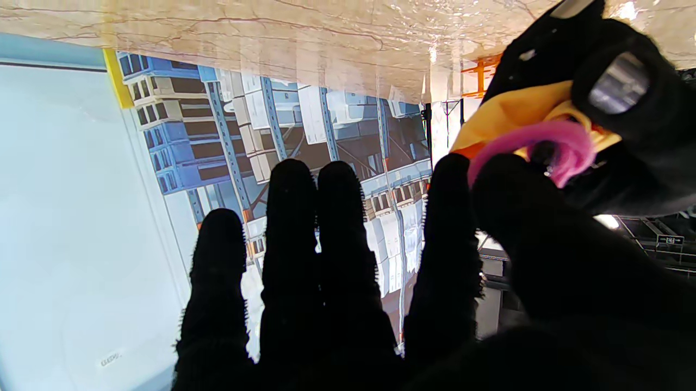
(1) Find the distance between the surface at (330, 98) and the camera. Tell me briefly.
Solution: The surface at (330, 98) has a depth from the camera of 25.4 in.
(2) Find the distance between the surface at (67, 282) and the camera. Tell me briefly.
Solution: The surface at (67, 282) has a depth from the camera of 11.7 in.
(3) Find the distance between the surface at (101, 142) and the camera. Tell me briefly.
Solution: The surface at (101, 142) has a depth from the camera of 12.8 in.
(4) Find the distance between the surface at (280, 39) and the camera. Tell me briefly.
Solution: The surface at (280, 39) has a depth from the camera of 13.0 in.
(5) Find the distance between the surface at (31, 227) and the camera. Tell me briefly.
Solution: The surface at (31, 227) has a depth from the camera of 11.0 in.
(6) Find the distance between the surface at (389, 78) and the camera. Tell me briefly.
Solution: The surface at (389, 78) has a depth from the camera of 22.0 in.
